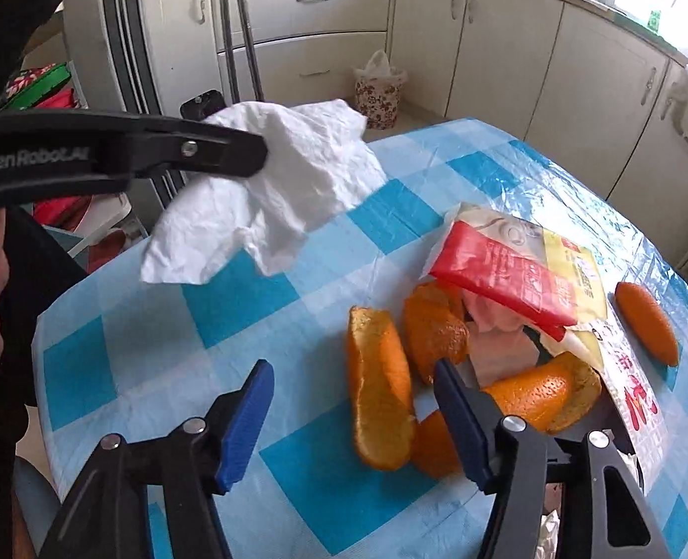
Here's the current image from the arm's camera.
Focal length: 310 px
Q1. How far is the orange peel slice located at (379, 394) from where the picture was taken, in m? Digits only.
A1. 0.112

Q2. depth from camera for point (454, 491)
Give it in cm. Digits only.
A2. 10.2

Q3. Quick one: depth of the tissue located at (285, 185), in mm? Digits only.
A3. 122

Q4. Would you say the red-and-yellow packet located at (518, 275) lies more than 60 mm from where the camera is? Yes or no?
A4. yes

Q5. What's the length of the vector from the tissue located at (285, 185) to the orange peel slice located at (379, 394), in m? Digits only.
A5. 0.092

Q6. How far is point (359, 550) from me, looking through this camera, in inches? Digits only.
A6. 3.4

